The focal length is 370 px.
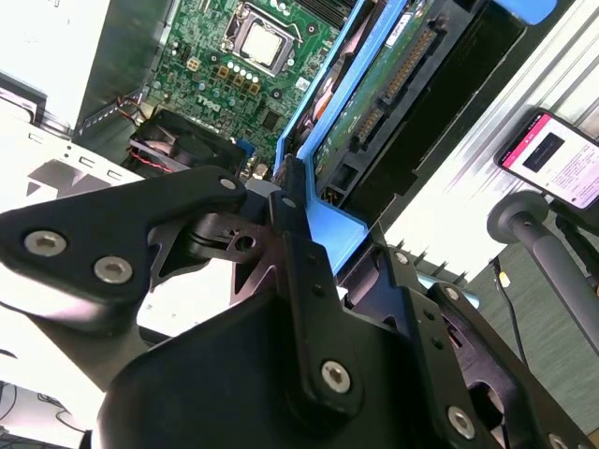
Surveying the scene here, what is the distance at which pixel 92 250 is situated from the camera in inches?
2.67

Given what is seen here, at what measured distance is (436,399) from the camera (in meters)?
0.07

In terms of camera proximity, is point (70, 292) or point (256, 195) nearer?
point (70, 292)

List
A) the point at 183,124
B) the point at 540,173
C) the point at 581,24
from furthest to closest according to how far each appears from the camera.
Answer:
the point at 540,173
the point at 581,24
the point at 183,124

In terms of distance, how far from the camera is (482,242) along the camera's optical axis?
531mm

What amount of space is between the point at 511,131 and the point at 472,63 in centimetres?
39.5

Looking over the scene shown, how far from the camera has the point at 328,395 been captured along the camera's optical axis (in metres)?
0.06

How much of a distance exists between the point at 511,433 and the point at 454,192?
443 millimetres

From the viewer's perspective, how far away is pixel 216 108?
0.41 meters

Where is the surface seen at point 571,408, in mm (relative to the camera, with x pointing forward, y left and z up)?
(2208, -1644, -1121)

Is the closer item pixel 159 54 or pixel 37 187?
pixel 159 54

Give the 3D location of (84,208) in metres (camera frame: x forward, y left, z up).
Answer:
(0.076, 0.044, 0.003)

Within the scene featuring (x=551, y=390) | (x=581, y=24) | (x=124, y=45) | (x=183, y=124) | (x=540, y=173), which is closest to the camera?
(x=124, y=45)

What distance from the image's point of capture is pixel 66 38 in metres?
0.25

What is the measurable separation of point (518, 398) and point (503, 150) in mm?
430

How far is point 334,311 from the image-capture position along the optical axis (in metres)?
0.08

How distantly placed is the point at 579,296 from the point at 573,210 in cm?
13.1

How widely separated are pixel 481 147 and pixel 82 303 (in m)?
0.49

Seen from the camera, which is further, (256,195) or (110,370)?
(256,195)

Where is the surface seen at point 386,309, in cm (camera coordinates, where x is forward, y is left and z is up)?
(10.9, -2.6, -2.6)

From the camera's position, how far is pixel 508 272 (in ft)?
5.41

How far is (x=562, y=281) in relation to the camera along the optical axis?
43.7 centimetres

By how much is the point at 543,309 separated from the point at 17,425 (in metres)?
2.71
